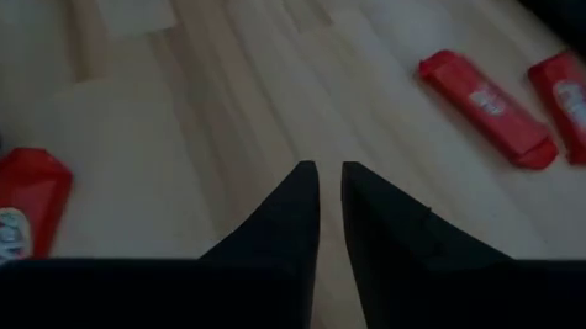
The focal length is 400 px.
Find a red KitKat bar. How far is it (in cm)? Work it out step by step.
Position in the image: (519, 137)
Edge pixels: (434, 55), (548, 163)
Size in pixels = √((548 - 434)² + (163 - 55)²) = 157 px
Physical size ≈ 8.9 cm
Distance = focal length · physical size / size in pixels = 400 · 8.9 / 157 = 22.7 cm
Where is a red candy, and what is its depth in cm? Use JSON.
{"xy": [10, 232], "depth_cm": 15.8}
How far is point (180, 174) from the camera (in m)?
0.193
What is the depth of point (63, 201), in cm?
17.6
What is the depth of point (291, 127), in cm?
21.7
